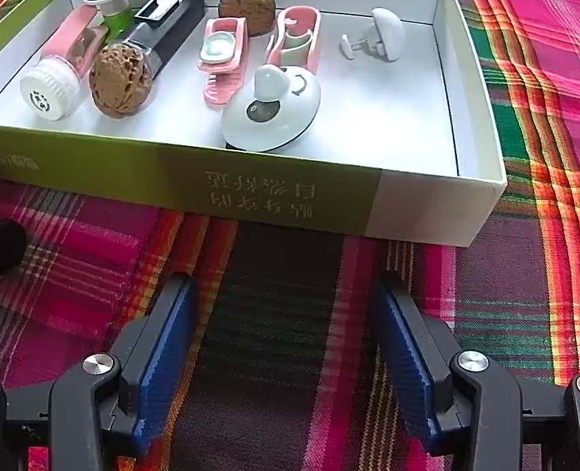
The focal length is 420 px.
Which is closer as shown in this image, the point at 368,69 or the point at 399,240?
the point at 399,240

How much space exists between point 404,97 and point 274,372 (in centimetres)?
12.9

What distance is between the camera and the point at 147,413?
73 millimetres

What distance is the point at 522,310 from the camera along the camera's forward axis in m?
0.124

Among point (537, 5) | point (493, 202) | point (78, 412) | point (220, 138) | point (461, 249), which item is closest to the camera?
point (78, 412)

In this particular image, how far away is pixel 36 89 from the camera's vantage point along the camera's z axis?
155 mm

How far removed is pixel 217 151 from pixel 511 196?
0.113 metres

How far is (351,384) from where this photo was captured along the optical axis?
115mm

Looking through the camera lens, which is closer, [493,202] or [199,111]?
[493,202]

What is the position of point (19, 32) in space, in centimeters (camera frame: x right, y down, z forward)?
(-16.0, -11.4, 18.5)

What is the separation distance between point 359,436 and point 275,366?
0.032 m

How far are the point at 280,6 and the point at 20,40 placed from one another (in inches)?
6.23

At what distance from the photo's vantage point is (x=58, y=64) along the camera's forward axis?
0.511 feet

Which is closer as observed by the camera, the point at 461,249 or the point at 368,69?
the point at 461,249

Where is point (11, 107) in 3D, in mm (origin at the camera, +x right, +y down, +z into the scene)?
(-148, -63, 177)

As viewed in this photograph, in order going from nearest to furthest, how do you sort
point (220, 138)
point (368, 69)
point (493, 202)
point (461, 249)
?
point (493, 202) < point (461, 249) < point (220, 138) < point (368, 69)

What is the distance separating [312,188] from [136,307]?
0.068 meters

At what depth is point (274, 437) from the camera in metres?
0.108

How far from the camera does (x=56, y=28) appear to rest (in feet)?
0.709

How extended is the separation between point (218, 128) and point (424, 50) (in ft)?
0.380

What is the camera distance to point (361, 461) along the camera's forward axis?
104 millimetres

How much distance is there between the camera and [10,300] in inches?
5.00

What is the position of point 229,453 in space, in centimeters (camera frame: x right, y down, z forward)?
(-1.6, 6.2, 10.5)
